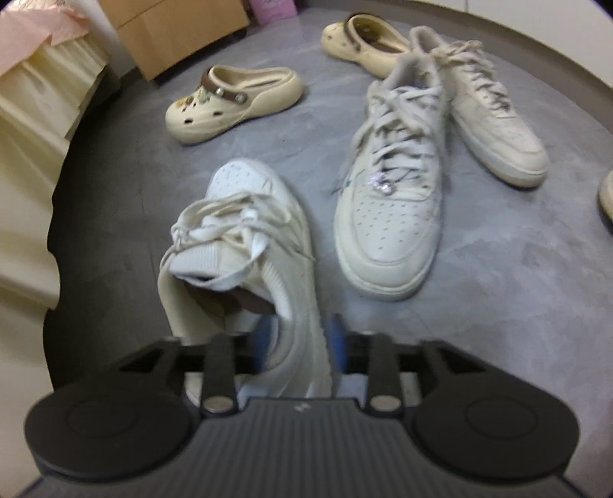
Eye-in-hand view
How far off is the spot at pixel (273, 106) from whoever took this picture? I need it in inches.
=> 16.2
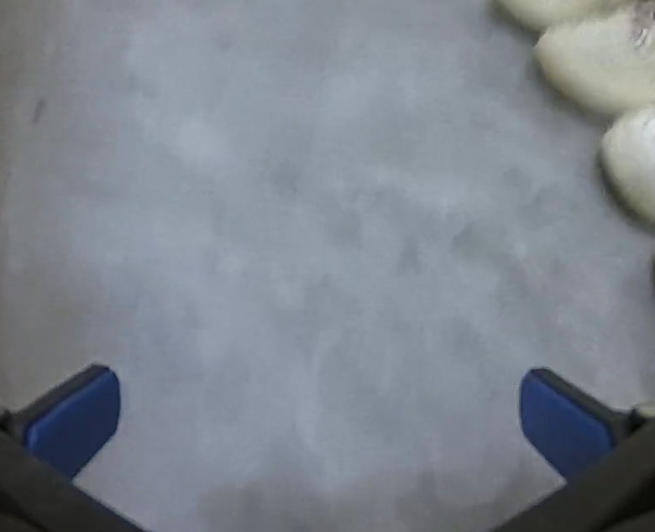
How far off is the spot at pixel (206, 471) from whoever took this picture? I need it in inches.
=> 12.4
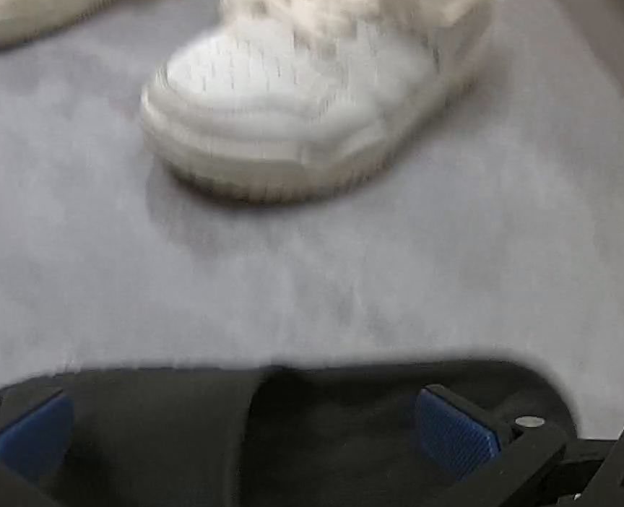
How far off is the spot at pixel (378, 149) from whoever took this picture? I need it in inches.
=> 12.0
